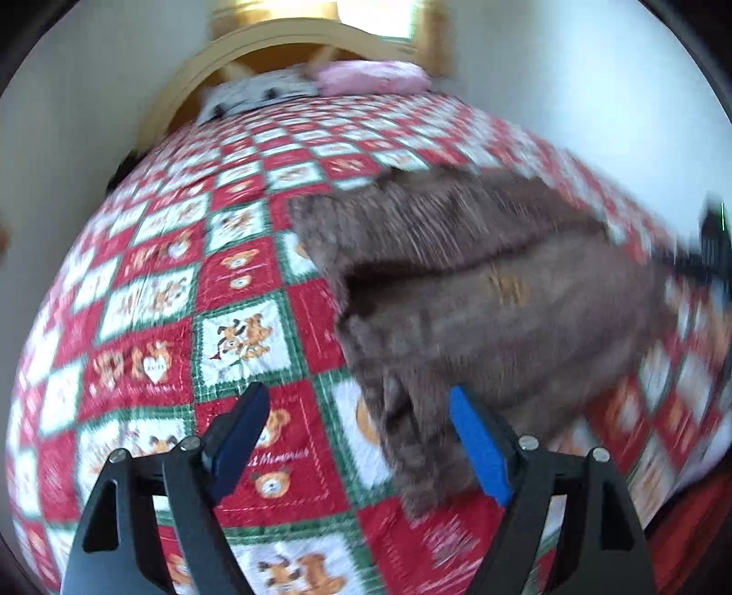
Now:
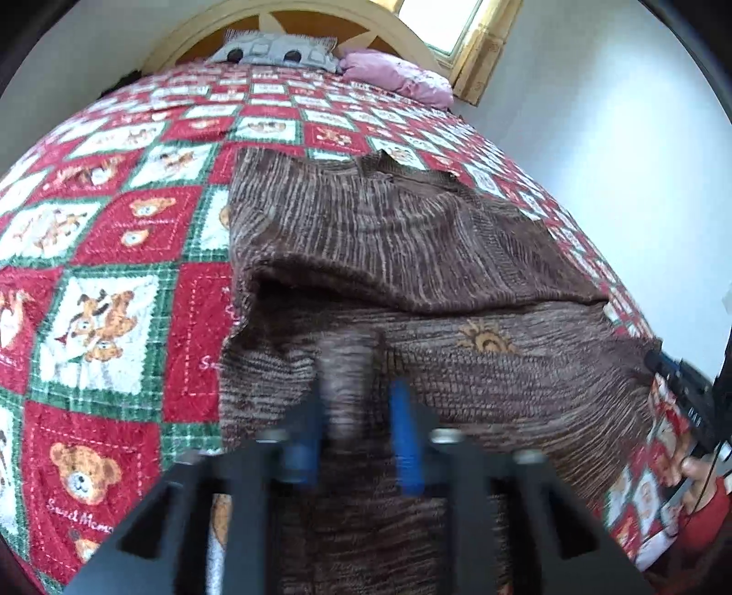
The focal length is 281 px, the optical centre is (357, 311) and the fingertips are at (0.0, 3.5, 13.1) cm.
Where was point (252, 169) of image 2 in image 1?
[306, 214]
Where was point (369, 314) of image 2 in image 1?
[414, 282]
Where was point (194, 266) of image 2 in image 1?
[296, 286]
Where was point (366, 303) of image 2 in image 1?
[410, 276]
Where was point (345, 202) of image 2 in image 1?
[377, 216]
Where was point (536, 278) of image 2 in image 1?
[535, 226]
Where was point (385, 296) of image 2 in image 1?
[423, 269]
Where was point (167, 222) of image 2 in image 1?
[261, 266]
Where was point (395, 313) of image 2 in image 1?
[432, 278]
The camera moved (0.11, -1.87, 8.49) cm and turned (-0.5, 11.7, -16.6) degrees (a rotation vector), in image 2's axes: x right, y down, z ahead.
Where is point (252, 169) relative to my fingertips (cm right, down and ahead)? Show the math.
In image 1: (306, 214)
Lens distortion: too large to triangulate
Estimated depth: about 18.1 cm
Right of the camera: about -7.9 cm
Down from the camera: about -10.7 cm
From the fingertips = (right, down, depth) - fingertips = (-7.9, -10.7, 18.1) - (0.0, 3.5, 13.1) = (-7.9, -14.2, 5.0) cm
Between the fingers? no
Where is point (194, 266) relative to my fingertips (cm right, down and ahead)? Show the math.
In image 1: (296, 286)
Lens distortion: too large to triangulate
Estimated depth: about 13.6 cm
Right of the camera: about -9.1 cm
Down from the camera: about -2.5 cm
From the fingertips = (right, down, depth) - fingertips = (-9.1, -2.5, 13.6) - (0.0, 3.5, 13.1) = (-9.1, -6.0, 0.5) cm
Between the fingers? no
